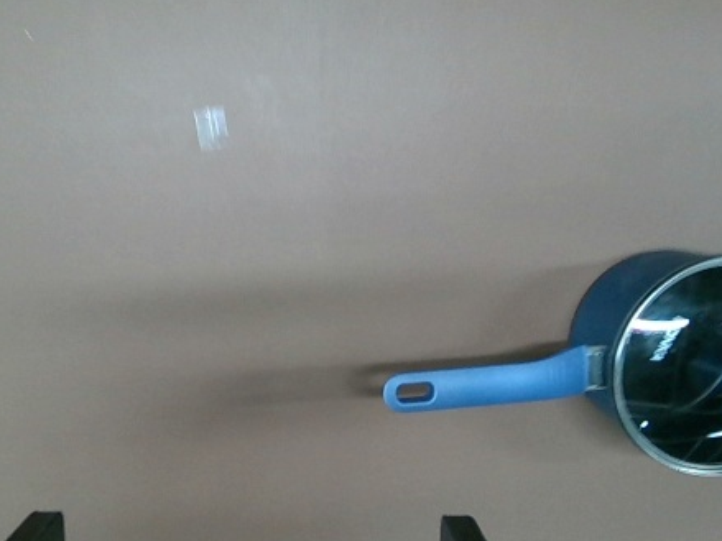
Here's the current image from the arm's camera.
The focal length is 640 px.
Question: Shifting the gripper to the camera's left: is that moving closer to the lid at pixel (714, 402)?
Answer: no

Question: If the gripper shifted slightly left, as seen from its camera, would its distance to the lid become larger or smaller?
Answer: larger

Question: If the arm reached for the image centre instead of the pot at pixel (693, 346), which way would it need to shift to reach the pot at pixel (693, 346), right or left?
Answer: right

